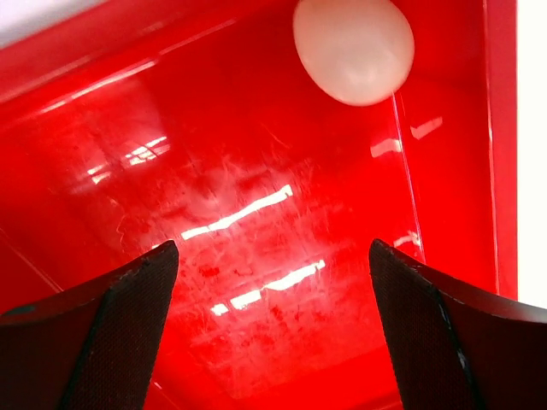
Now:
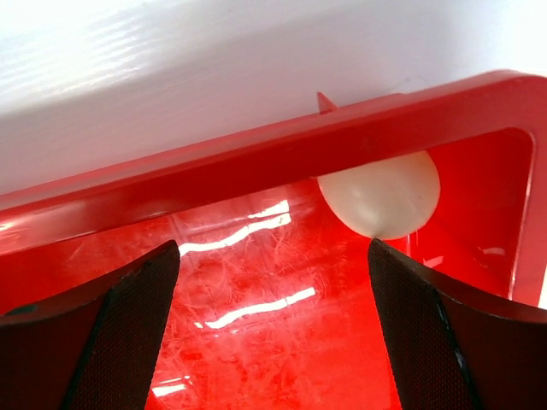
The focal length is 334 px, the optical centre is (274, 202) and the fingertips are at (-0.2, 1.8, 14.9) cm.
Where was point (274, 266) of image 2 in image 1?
[273, 162]
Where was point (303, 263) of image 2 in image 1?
[300, 155]
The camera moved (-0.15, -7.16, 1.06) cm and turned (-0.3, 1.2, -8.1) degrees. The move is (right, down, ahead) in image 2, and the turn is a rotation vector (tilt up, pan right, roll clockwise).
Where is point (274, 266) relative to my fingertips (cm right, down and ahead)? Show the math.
Match in image 1: (273, 162)
Lens distortion: small
With the camera's turn undone = (273, 162) rotated by (0.3, -1.2, 8.1) degrees = (272, 160)
Parallax in y = 160 - 266 = -106 px
Pixels from centre = 160 - 202 = -42 px
Depth = (focal length × move down - pixels from centre × move ahead) / parallax = (334 × (-7.16) - (-42) × 1.06) / (-106) = (-2391.44 - (-44.52)) / (-106) = -2346.92 / (-106) = 22.1 cm
Right of the camera = (x - centre x) × depth / focal length = (274 - 274) × 22.1 / 334 = 0.0 cm
Down from the camera = (y - centre y) × depth / focal length = (266 - 202) × 22.1 / 334 = 4.2 cm
From the fingertips = (right, down, depth) - fingertips = (0.0, 4.2, 22.1) - (-0.2, 1.8, 14.9) = (0.2, 2.4, 7.2) cm
Would closing now pinch that exact spot? no
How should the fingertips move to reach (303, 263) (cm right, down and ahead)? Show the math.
Match in image 1: (300, 155)
Lens distortion: small
With the camera's turn undone = (300, 155) rotated by (0.3, -1.2, 8.1) degrees = (299, 157)
Parallax in y = 157 - 263 = -106 px
Pixels from centre = 157 - 202 = -45 px
Depth = (focal length × move down - pixels from centre × move ahead) / parallax = (334 × (-7.16) - (-45) × 1.06) / (-106) = (-2391.44 - (-47.7)) / (-106) = -2343.74 / (-106) = 22.1 cm
Right of the camera = (x - centre x) × depth / focal length = (303 - 274) × 22.1 / 334 = 1.9 cm
Down from the camera = (y - centre y) × depth / focal length = (263 - 202) × 22.1 / 334 = 4.0 cm
From the fingertips = (right, down, depth) - fingertips = (1.9, 4.0, 22.1) - (-0.2, 1.8, 14.9) = (2.1, 2.2, 7.2) cm
Would closing now pinch that exact spot? no
